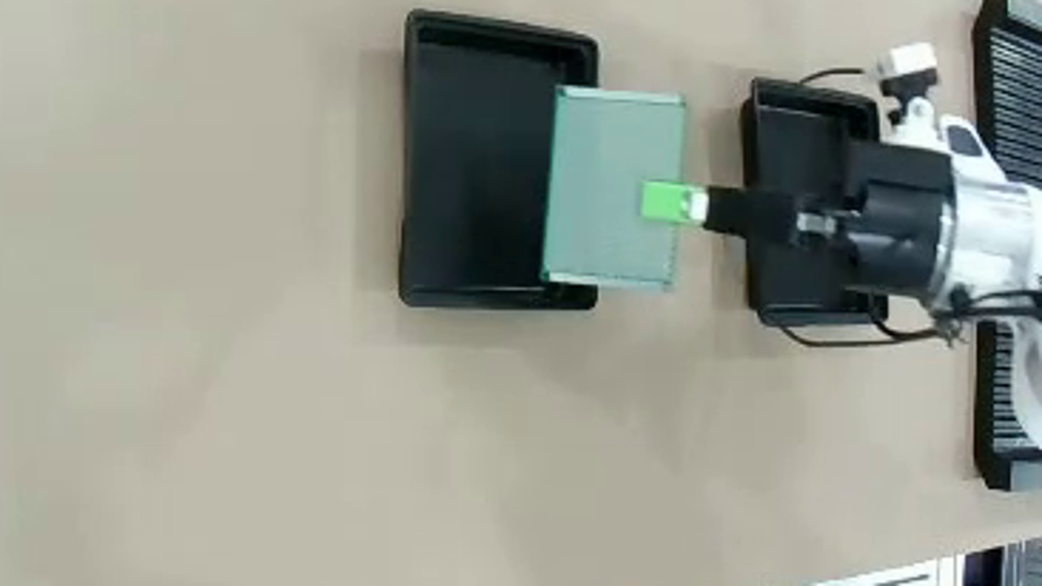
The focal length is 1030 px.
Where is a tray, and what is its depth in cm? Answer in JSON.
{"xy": [482, 81], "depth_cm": 67.2}
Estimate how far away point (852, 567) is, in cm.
84.4
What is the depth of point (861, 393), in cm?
84.4
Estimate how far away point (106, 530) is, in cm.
56.5
